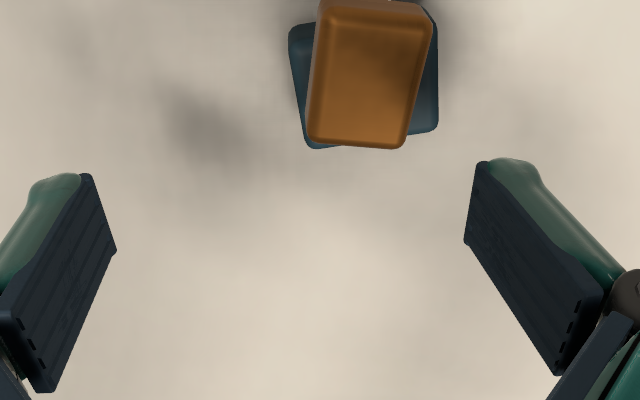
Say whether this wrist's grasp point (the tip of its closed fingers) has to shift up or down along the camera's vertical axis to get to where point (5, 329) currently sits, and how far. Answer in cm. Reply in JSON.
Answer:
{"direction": "down", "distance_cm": 2.2}

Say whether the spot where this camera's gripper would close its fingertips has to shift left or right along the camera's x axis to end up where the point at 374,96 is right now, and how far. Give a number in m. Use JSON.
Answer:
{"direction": "right", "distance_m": 0.021}

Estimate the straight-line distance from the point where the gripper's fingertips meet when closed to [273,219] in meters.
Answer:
0.085

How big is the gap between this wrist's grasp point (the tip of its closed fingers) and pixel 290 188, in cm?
7.5

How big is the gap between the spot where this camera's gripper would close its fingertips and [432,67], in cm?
6.3

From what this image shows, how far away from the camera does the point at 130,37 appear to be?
6.80 inches

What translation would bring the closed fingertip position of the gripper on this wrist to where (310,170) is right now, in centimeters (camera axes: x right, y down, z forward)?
(0.2, -1.2, 7.0)

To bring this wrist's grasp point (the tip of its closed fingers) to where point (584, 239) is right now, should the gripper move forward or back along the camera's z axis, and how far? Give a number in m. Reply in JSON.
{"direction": "back", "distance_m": 0.033}

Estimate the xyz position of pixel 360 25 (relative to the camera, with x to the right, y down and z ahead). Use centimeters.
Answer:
(1.0, -4.4, 13.7)

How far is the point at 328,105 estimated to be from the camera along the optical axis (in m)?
0.149

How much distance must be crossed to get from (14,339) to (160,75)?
107mm

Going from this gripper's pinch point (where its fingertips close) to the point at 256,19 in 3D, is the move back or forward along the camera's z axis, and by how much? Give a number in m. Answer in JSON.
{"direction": "forward", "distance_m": 0.035}

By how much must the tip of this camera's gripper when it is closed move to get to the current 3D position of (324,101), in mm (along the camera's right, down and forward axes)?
(7, -28, 12)

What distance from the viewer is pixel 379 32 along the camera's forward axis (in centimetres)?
13.8

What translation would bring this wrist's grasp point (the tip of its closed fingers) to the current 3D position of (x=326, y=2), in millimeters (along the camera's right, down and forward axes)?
(8, -52, 5)

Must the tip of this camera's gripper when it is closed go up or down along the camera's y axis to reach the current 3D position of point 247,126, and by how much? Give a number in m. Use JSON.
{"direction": "up", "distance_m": 0.027}

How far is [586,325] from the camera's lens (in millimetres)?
98

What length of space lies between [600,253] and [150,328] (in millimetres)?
208

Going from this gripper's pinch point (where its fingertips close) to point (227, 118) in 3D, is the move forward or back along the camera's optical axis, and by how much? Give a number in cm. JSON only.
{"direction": "forward", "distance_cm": 5.5}

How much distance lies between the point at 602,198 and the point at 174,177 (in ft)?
0.567
